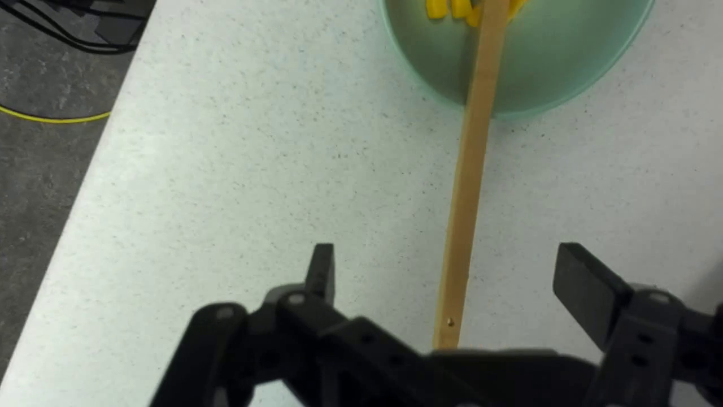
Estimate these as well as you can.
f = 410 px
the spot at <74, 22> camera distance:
41.2 in.
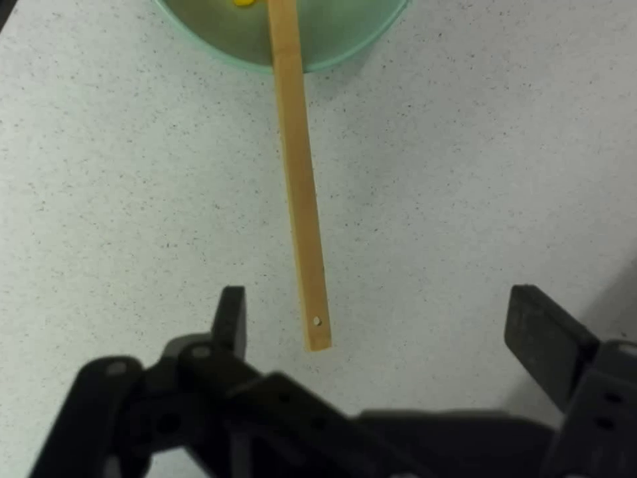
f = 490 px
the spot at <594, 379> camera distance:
4.0 in.
